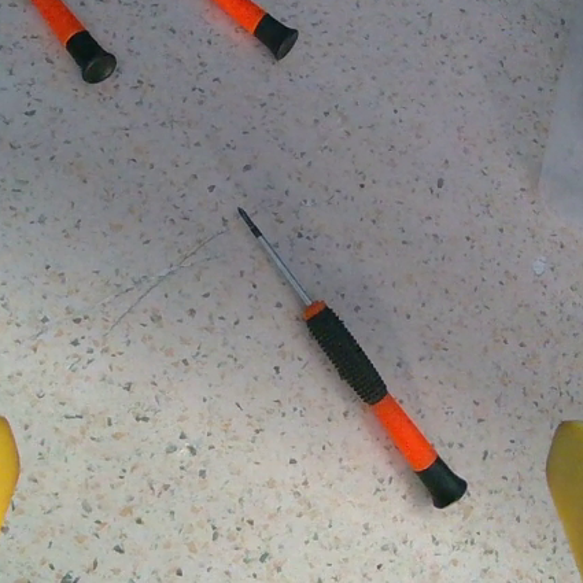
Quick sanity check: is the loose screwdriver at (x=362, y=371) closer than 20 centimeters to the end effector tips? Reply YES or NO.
YES

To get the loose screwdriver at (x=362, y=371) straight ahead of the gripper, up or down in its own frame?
down

